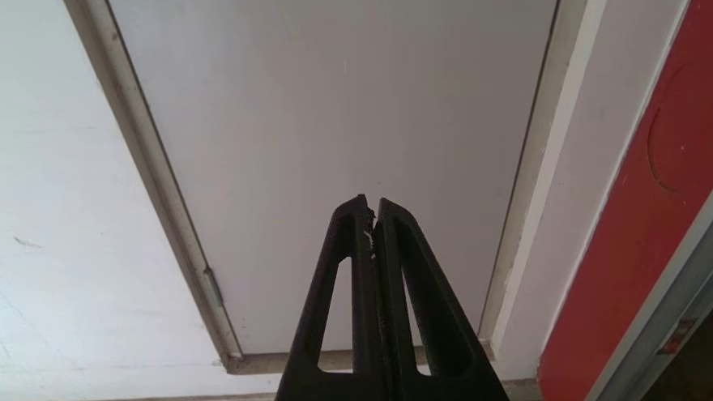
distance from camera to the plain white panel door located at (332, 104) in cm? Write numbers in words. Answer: seventy centimetres
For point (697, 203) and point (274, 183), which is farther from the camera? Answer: point (274, 183)
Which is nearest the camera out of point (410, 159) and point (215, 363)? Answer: point (410, 159)
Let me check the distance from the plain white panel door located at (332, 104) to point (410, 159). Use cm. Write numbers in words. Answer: fifteen centimetres
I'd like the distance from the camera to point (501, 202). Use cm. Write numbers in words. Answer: eighty-five centimetres
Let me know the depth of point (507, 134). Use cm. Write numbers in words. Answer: seventy-six centimetres
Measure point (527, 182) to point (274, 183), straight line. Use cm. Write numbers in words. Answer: thirty-eight centimetres
